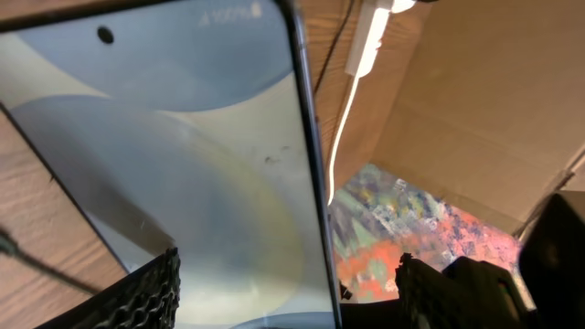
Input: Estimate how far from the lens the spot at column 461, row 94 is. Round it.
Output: 74cm
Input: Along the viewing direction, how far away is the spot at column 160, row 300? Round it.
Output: 8cm
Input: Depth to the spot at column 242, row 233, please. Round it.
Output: 9cm
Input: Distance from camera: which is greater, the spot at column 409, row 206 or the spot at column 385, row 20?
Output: the spot at column 409, row 206
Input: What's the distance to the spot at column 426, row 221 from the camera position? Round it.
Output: 95cm
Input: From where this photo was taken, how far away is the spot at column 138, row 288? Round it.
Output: 7cm
